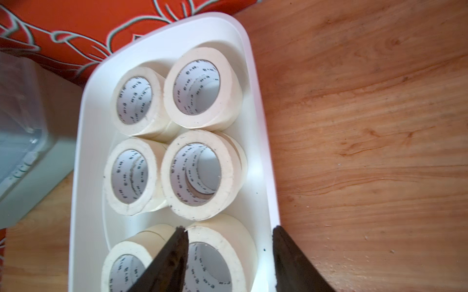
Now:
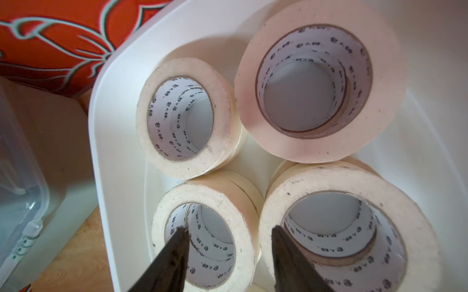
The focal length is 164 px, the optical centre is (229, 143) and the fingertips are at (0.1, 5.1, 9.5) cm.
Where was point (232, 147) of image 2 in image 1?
[161, 121]
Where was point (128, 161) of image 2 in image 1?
[102, 126]
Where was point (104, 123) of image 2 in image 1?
[92, 99]
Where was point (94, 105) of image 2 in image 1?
[88, 86]
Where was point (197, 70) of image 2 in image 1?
[148, 74]
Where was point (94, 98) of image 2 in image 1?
[90, 82]
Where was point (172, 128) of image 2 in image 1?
[136, 110]
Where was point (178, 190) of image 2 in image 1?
[125, 141]
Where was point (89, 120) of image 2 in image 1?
[83, 94]
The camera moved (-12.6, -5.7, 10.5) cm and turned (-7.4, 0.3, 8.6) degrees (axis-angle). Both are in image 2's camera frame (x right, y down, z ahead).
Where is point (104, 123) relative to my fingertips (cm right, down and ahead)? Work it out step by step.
In image 1: (92, 99)
Lens distortion: small, but non-square pixels can throw off triangulation
Estimated depth ≈ 20.2 cm
Right of the camera ≈ -15.5 cm
Down from the camera ≈ -2.3 cm
Offset = (right, down, depth) - fingertips = (-15.5, -2.3, 20.2) - (0.1, 5.1, 9.5) = (-15.6, -7.4, 10.7) cm
Between the fingers? no
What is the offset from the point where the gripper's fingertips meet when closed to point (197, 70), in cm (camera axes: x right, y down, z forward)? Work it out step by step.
In image 1: (148, 74)
Lens distortion: small
With the camera's turn undone = (148, 74) rotated by (7.4, -0.3, -8.6) degrees = (130, 62)
Parallax in x = 130 - 197 = -67 px
Pixels from centre = 130 - 229 = -99 px
Depth = (focal length · move right - pixels from centre · move ahead) / parallax = (164 · (-12.6) - (-99) · 10.5) / (-67) = (-2066.4 - (-1039.5)) / (-67) = -1026.9 / (-67) = 15.3 cm
Right of the camera ≈ -3.0 cm
Down from the camera ≈ -6.3 cm
Offset = (right, down, depth) - fingertips = (-3.0, -6.3, 15.3) - (0.1, 5.1, 9.5) = (-3.1, -11.4, 5.8) cm
Between the fingers? no
